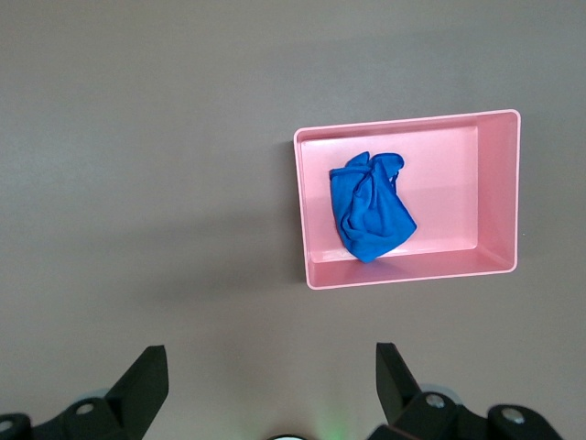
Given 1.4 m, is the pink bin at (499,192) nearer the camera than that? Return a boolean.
True
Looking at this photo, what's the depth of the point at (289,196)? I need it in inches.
Roughly 24.3 in from the viewpoint.
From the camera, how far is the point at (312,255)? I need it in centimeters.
Maybe 63.5 cm.
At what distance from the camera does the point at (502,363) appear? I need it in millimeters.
677 mm from the camera.
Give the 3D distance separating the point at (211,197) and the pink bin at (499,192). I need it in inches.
I get 18.6 in.
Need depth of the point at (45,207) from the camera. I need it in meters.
The depth is 0.623 m.
